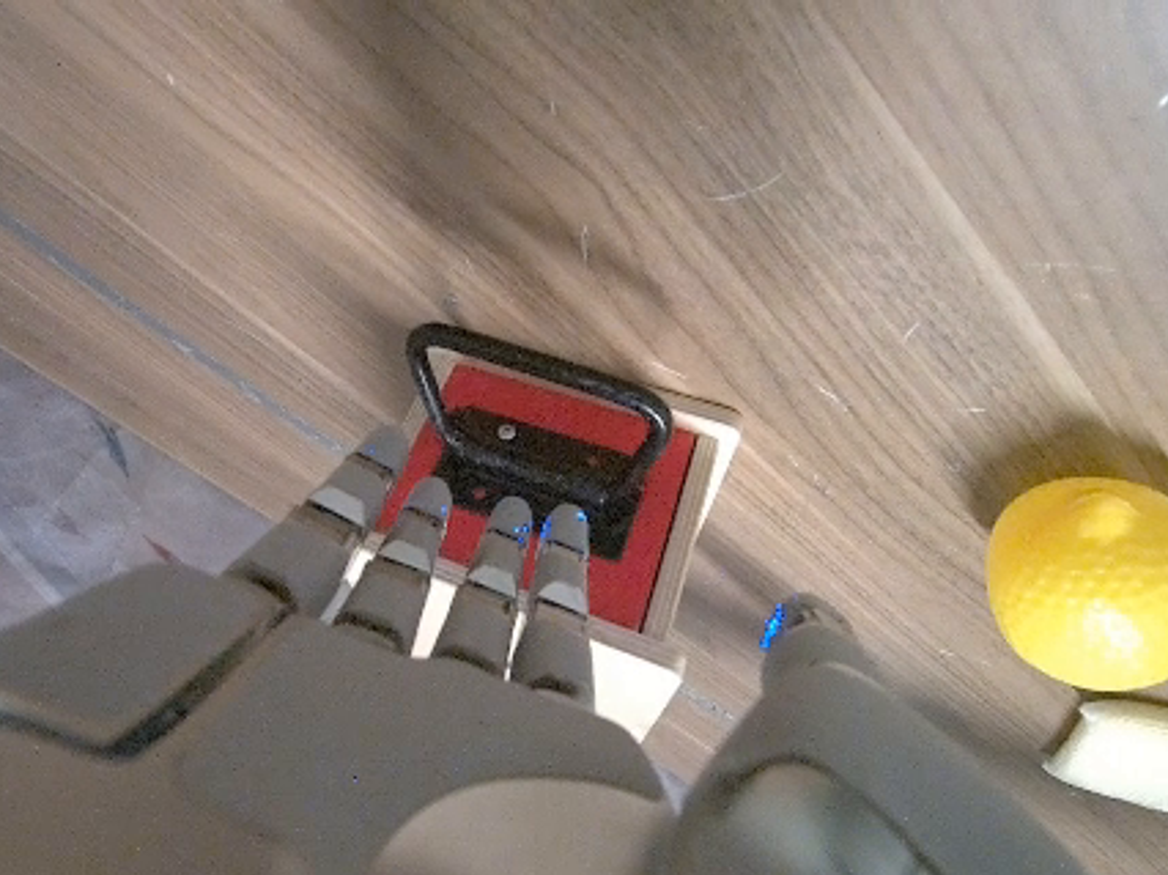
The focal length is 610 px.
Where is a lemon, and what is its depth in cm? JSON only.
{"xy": [1098, 566], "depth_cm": 18.4}
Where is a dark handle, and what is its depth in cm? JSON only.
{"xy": [505, 462], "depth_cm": 25.2}
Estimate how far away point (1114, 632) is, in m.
0.187
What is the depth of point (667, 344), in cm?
23.8
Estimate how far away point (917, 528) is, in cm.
26.3
